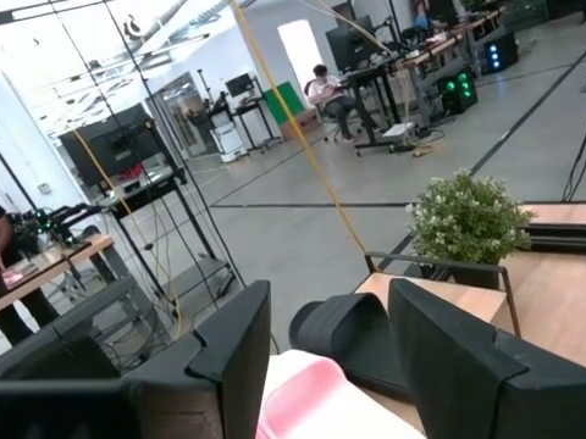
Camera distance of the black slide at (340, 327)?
approximately 43.6 centimetres
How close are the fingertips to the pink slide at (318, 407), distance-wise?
approximately 31.6 centimetres
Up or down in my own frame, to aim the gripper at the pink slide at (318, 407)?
down
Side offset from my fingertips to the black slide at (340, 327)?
4.4 centimetres right
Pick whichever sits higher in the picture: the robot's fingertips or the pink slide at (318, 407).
the robot's fingertips
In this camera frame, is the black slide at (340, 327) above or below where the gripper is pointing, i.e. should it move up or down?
down
